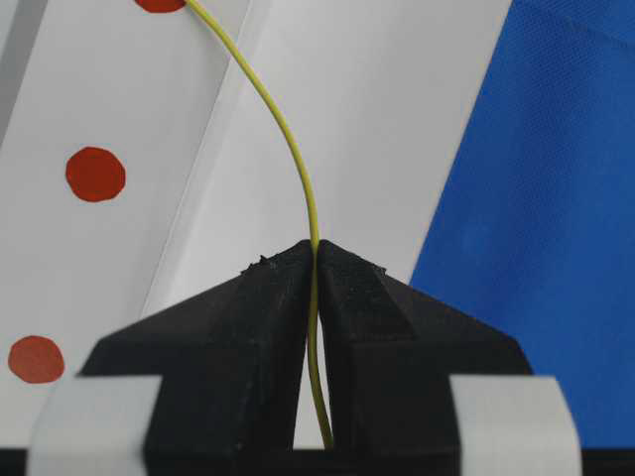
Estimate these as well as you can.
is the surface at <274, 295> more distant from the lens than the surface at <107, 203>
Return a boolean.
False

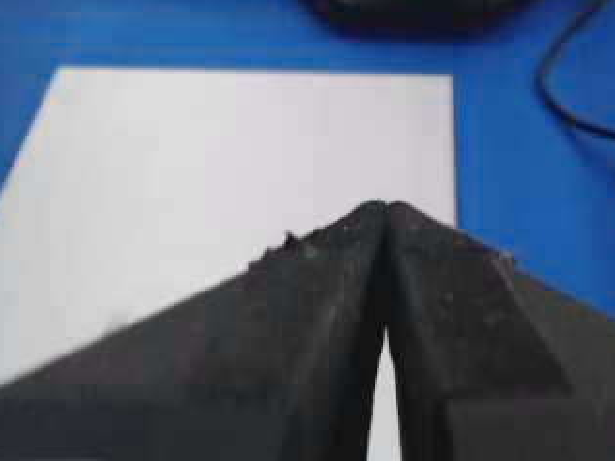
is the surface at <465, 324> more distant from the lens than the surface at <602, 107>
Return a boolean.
False

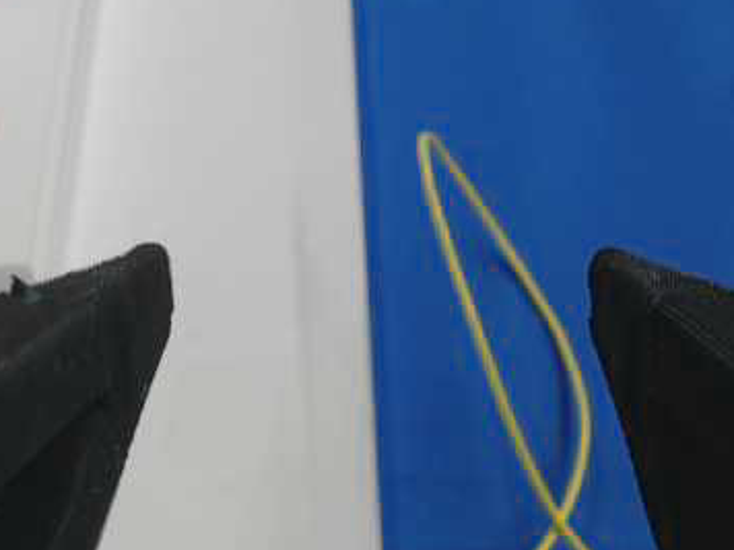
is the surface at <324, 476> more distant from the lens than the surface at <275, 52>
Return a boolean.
False

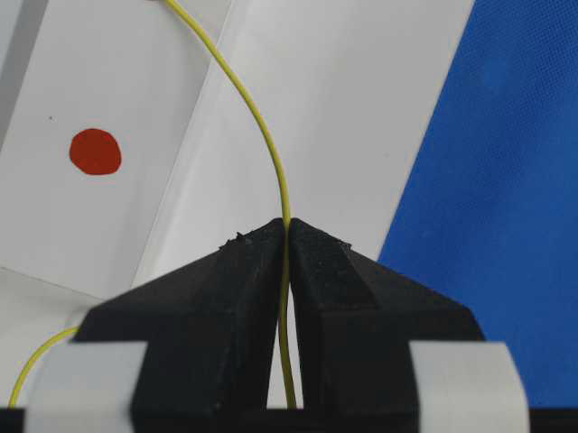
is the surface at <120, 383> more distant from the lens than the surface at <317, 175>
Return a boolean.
False

